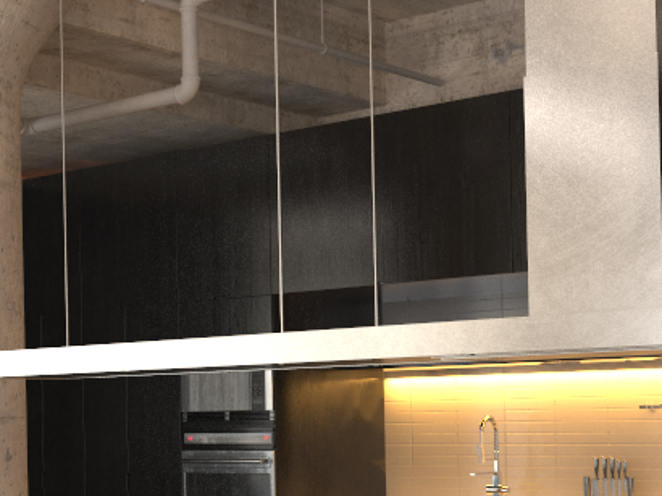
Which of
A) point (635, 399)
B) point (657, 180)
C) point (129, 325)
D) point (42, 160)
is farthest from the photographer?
point (42, 160)

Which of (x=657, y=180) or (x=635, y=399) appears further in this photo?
(x=635, y=399)

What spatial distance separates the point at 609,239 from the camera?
3.72m

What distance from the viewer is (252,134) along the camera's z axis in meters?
8.42

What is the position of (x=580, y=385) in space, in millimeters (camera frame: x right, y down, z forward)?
(1310, 725, 7576)

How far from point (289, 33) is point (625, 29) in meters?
4.22

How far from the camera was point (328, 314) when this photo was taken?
7971mm

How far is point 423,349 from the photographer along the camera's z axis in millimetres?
3947

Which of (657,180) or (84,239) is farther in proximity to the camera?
(84,239)

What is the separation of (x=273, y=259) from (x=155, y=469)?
56.4 inches

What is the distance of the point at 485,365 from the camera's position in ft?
25.5

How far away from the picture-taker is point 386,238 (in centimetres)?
716

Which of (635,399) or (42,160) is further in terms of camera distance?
(42,160)

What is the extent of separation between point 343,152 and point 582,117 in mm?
3624

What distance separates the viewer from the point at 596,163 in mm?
3757

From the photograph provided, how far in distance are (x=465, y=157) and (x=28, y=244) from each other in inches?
124

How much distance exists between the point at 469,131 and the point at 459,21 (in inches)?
58.8

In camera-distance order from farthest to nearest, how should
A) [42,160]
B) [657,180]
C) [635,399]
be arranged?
1. [42,160]
2. [635,399]
3. [657,180]

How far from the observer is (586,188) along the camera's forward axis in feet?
12.4

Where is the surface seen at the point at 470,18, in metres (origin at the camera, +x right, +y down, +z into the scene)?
(0.77, -1.26, 8.20)

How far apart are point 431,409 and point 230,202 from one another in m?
1.64

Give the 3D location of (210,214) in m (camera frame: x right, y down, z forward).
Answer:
(-0.66, -0.18, 7.89)

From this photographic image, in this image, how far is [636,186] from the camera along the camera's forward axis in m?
3.69
